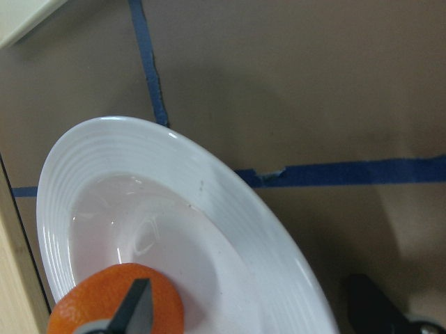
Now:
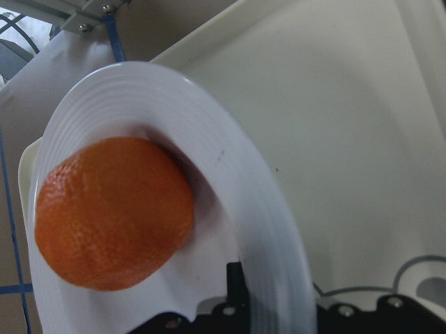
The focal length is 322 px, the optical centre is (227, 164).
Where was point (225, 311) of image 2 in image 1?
on the gripper
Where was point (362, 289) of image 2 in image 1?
out of view
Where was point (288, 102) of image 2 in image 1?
out of view
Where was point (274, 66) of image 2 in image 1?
out of view
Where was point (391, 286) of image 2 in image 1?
out of view
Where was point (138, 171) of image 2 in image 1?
out of view
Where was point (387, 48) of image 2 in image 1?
out of view
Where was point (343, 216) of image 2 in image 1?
out of view
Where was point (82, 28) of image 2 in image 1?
out of view
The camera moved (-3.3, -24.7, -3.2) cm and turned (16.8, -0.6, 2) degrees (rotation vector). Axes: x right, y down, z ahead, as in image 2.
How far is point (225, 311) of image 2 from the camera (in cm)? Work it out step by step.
Same point in image 1: it moves with the camera, so can't triangulate
Estimated depth ≈ 10.9 cm
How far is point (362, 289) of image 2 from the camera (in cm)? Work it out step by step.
Same point in image 1: out of view, so can't triangulate
Estimated depth ≈ 15.6 cm
